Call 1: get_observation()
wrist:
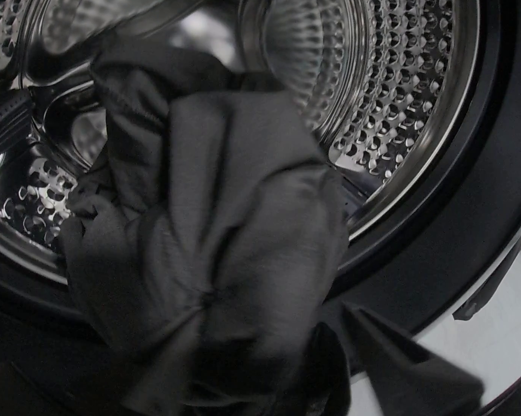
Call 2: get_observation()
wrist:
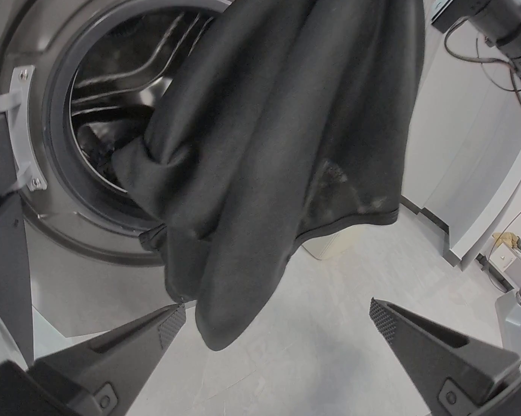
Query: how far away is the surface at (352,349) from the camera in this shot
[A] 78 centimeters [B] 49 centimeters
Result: B
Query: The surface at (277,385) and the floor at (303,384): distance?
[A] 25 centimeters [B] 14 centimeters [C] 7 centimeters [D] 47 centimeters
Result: C
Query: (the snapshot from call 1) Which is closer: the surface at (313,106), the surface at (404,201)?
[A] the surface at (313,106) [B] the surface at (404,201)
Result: B
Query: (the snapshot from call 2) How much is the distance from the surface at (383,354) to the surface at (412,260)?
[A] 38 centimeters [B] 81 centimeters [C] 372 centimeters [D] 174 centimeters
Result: B
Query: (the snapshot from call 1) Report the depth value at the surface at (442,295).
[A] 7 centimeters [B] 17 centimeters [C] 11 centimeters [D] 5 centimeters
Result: A
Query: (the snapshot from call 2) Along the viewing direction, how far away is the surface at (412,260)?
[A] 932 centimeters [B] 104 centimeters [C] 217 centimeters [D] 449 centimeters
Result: B
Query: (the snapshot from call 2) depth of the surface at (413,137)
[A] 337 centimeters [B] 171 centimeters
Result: B
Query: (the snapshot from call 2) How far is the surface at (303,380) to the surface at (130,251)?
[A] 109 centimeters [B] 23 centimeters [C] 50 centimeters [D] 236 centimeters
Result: C
